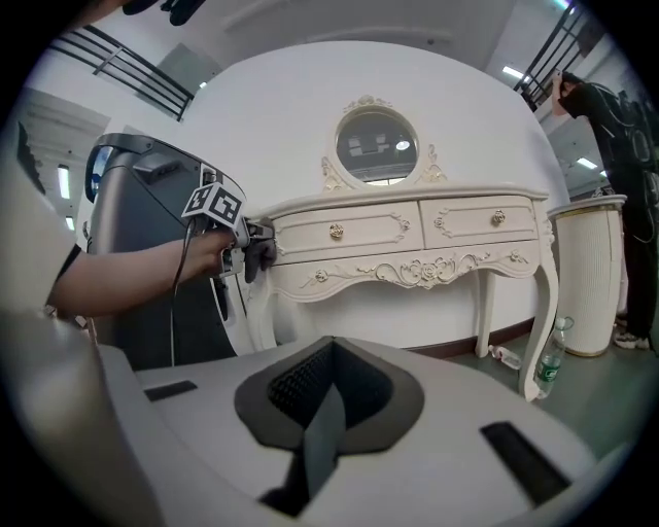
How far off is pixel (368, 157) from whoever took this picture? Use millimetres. about 750 millimetres
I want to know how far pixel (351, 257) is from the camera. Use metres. about 0.353 metres
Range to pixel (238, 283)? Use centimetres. about 52.1 centimetres
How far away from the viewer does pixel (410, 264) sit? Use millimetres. about 328 millimetres
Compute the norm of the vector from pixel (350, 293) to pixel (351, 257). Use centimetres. about 44.6 centimetres
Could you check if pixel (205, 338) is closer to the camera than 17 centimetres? no
